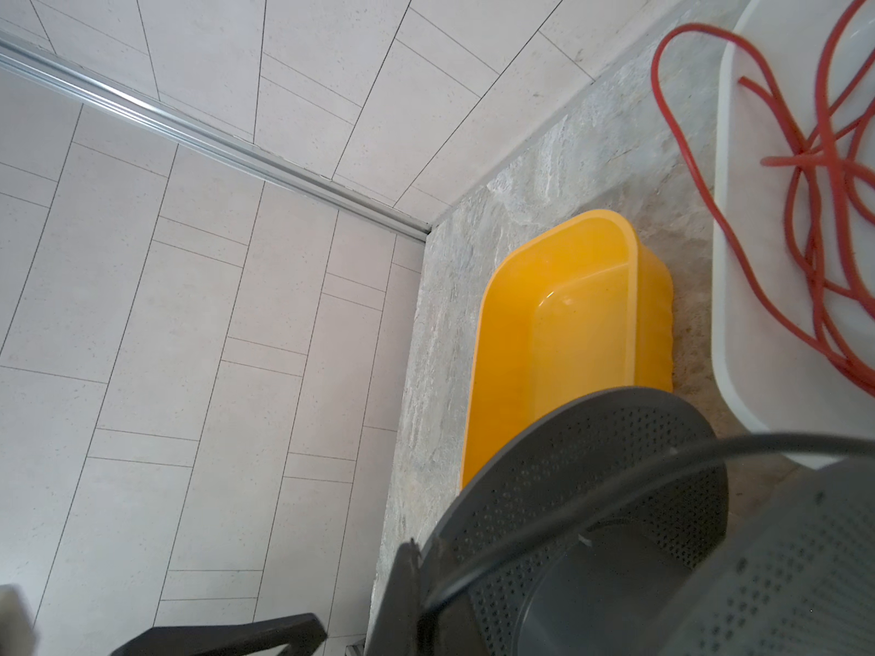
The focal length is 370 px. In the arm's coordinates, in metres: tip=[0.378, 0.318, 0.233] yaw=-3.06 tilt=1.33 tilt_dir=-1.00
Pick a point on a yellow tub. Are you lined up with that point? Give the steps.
Yellow tub: pixel (576, 312)
Where the gripper would land, going straight down: (805, 579)
Error right in the image ≈ -0.075 m
Error up in the image ≈ 0.200 m
Image right, in the arm's axes = (cos(yaw), sin(yaw)) = (cos(-3.06), sin(-3.06)) = (-0.997, -0.082)
Image up, in the arm's axes = (-sin(yaw), cos(yaw)) = (0.082, -0.997)
Move = error right · image right + error up · image up = -0.075 · (-0.997, -0.082) + 0.200 · (0.082, -0.997) = (0.091, -0.193) m
New position = tip + move = (0.378, 0.318) + (0.091, -0.193) = (0.469, 0.125) m
Distance to move = √(0.091² + (-0.193)²) = 0.213 m
Lined up (within 0.02 m)? 0.213 ≥ 0.02, so no
